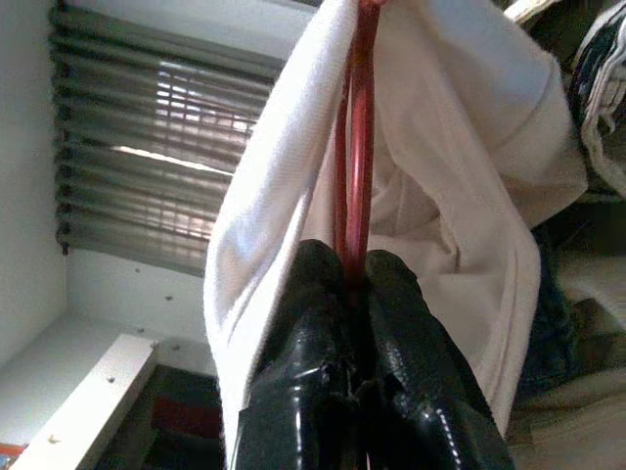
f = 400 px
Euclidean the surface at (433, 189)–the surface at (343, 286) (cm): 8
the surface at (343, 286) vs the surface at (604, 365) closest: surface at (343, 286)
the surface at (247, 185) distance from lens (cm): 8
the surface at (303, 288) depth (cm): 7
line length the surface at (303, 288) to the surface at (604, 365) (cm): 14
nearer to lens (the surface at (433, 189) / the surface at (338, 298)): surface at (338, 298)
